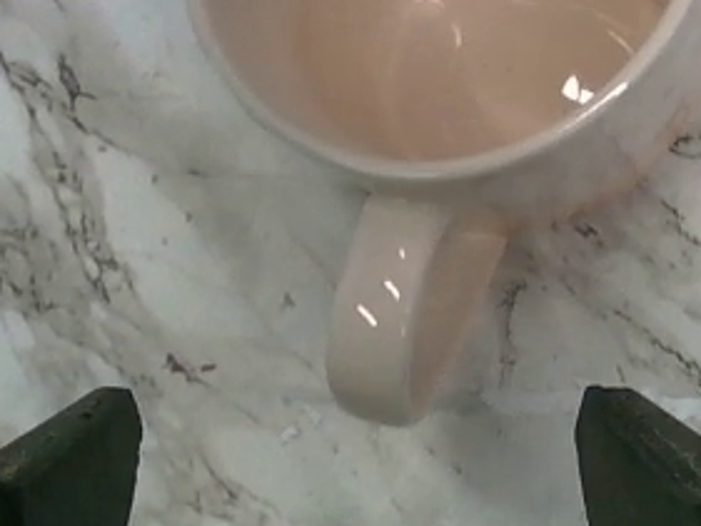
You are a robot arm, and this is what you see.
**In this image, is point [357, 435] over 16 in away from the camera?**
No.

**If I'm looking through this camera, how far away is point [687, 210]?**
Around 22.0 cm.

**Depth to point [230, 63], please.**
Around 16.0 cm.

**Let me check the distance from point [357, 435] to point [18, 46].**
Around 14.9 cm.

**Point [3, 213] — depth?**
Around 28.2 cm.

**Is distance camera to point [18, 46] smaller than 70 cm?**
Yes.

